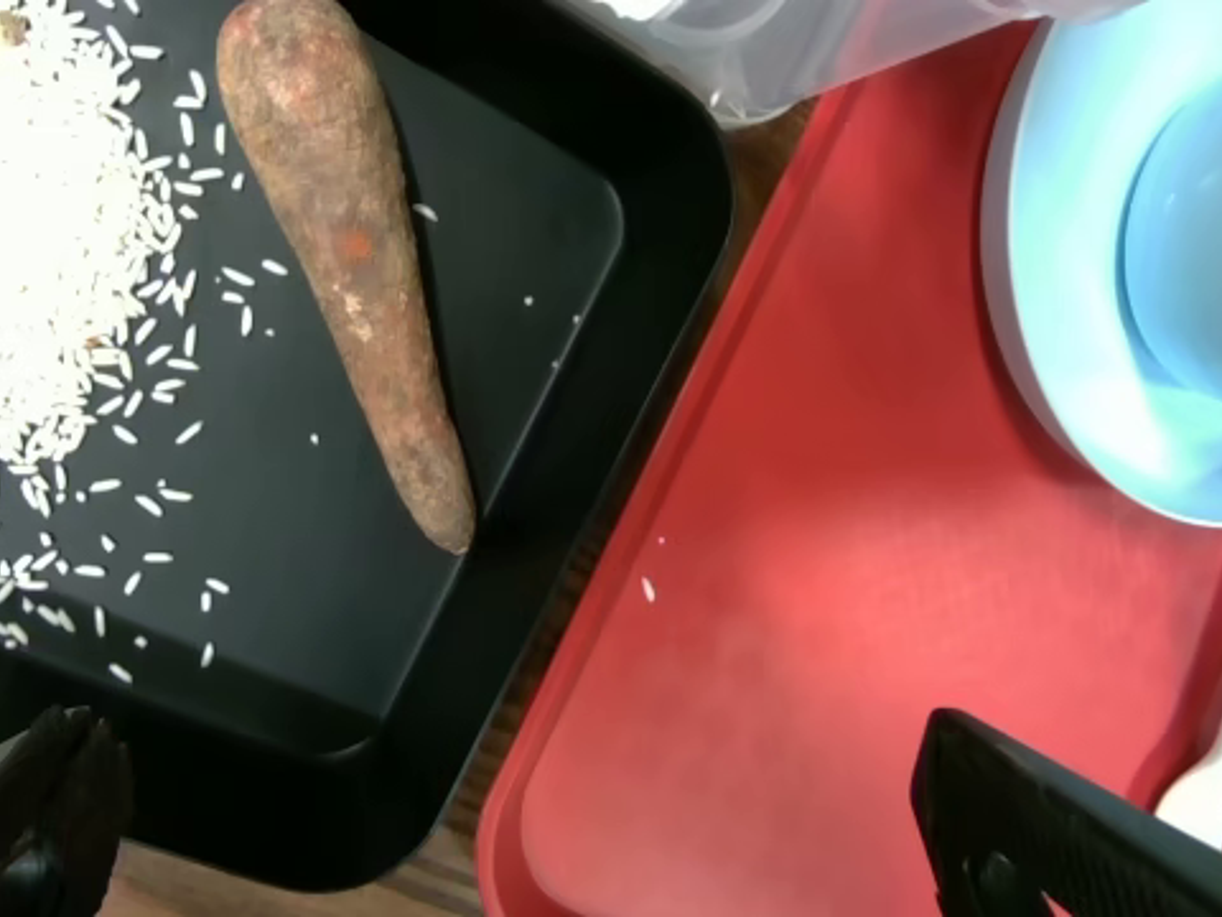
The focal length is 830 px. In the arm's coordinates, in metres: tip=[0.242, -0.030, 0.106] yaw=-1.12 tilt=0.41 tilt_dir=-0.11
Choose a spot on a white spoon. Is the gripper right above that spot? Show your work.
White spoon: pixel (1200, 798)
Where the gripper would land: (411, 543)
Error right in the image ≈ 0.260 m
Error up in the image ≈ -0.097 m
Image right, in the arm's axes = (cos(yaw), sin(yaw)) = (cos(-1.12), sin(-1.12)) = (0.436, -0.900)
Image up, in the arm's axes = (-sin(yaw), cos(yaw)) = (0.900, 0.436)
Move = error right · image right + error up · image up = 0.260 · (0.436, -0.900) + (-0.097) · (0.900, 0.436) = (0.026, -0.276) m
Goal = tip + move = (0.242, -0.030) + (0.026, -0.276) = (0.268, -0.306) m
Length of the move = √(0.026² + (-0.276)²) = 0.277 m
Lined up (within 0.02 m)? 0.277 ≥ 0.02, so no
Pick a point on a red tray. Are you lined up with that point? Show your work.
Red tray: pixel (871, 569)
Where the gripper would land: (411, 543)
Error right in the image ≈ 0.133 m
Error up in the image ≈ -0.013 m
Image right, in the arm's axes = (cos(yaw), sin(yaw)) = (cos(-1.12), sin(-1.12)) = (0.436, -0.900)
Image up, in the arm's axes = (-sin(yaw), cos(yaw)) = (0.900, 0.436)
Move = error right · image right + error up · image up = 0.133 · (0.436, -0.900) + (-0.013) · (0.900, 0.436) = (0.046, -0.125) m
Goal = tip + move = (0.242, -0.030) + (0.046, -0.125) = (0.288, -0.155) m
Length of the move = √(0.046² + (-0.125)²) = 0.133 m
Lined up (within 0.02 m)? 0.133 ≥ 0.02, so no
